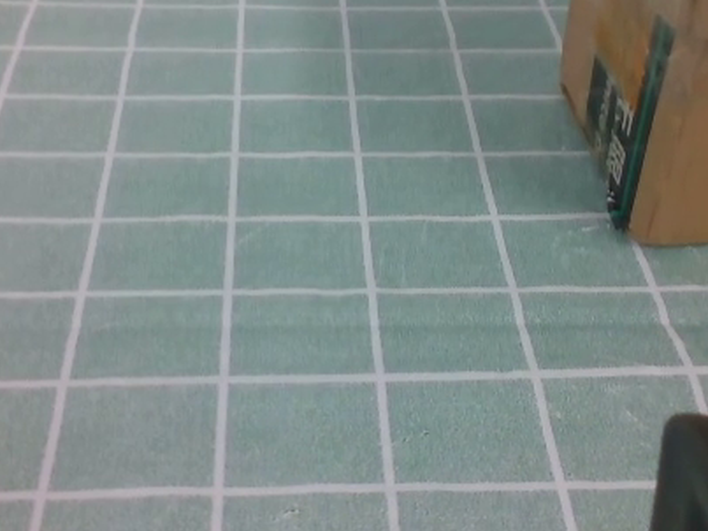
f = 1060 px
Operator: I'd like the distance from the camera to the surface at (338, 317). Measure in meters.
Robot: 0.353 m
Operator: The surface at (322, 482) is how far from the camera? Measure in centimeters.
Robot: 30.1 cm
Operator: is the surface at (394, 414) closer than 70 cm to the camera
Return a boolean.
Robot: true
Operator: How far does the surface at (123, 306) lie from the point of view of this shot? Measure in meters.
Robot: 0.355 m
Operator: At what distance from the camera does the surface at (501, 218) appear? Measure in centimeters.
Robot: 39.6 cm
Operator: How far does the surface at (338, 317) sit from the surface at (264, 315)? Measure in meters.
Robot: 0.025 m
